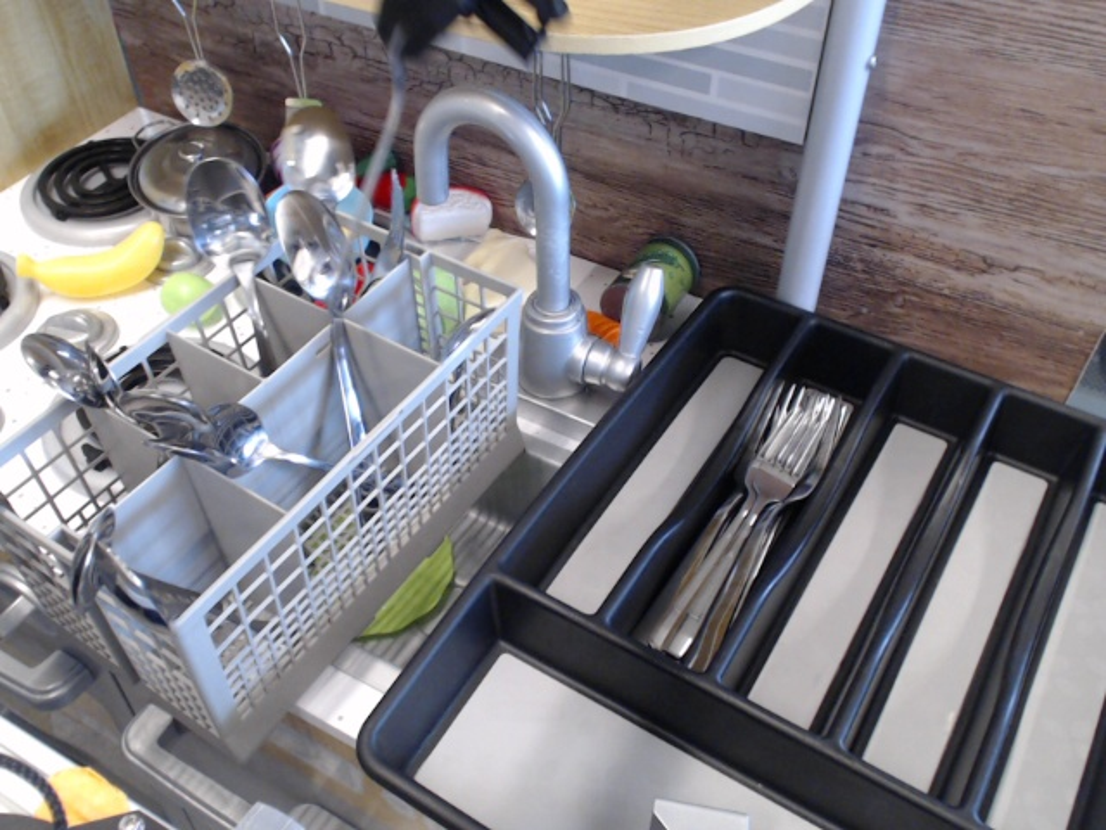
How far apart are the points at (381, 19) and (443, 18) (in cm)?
3.5
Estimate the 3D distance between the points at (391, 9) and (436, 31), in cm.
2.2
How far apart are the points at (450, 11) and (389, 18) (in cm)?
3.4
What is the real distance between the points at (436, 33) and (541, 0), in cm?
5.0
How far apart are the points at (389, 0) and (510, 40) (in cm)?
5.3
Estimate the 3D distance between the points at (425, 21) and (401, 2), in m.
0.02
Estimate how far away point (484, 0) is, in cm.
41.9
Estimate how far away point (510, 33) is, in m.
0.42
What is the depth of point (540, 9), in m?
0.41
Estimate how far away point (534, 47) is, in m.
0.42
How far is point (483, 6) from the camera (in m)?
0.42
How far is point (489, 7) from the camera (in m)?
0.42
